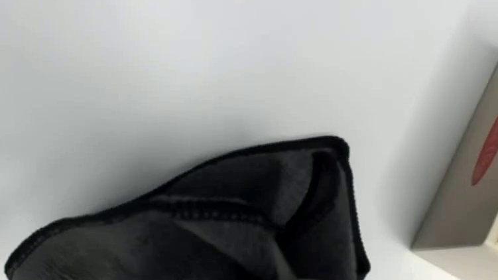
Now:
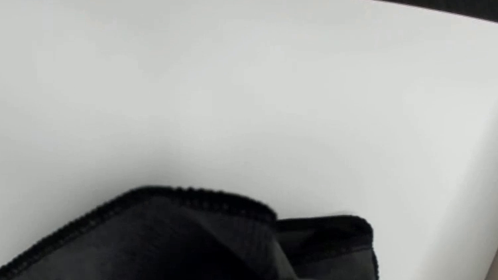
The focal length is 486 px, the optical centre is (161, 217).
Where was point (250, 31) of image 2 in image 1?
out of view
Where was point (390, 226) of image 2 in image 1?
[362, 131]
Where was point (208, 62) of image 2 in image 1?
[197, 3]
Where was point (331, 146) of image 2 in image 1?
[308, 67]
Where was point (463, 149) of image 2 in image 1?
[429, 57]
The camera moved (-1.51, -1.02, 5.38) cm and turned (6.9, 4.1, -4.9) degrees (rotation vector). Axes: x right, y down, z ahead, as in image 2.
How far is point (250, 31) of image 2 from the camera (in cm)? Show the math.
In image 1: out of view, so can't triangulate
Depth ≈ 25.7 cm
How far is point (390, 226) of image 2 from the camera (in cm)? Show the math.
In image 1: (362, 131)
Lens distortion: small
With the camera's turn undone = (362, 131) rotated by (-6.9, -4.1, 4.9) degrees = (324, 207)
Disparity in x = 324 - 390 = -66 px
Pixels from centre = 324 - 161 = 163 px
Depth = (focal length · move right - pixels from centre · move ahead) / disparity = (486 · (-1.51) - 163 · 5.38) / (-66) = (-733.86 - 876.94) / (-66) = -1610.8 / (-66) = 24.4 cm
